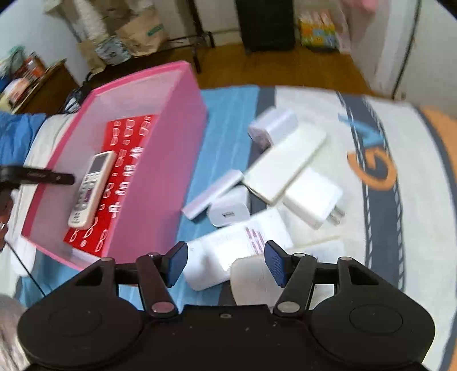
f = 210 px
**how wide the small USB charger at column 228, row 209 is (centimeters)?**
My estimate is 4.8 cm.

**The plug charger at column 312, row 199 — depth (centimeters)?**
Looks like 21.6 cm.

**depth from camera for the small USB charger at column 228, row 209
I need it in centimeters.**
Somewhere near 22.2 cm.

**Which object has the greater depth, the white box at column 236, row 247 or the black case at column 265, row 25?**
The black case is farther.

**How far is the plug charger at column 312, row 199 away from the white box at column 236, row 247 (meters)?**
About 0.095 m, straight-line.

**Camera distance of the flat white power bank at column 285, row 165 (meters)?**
That's 0.255 m.

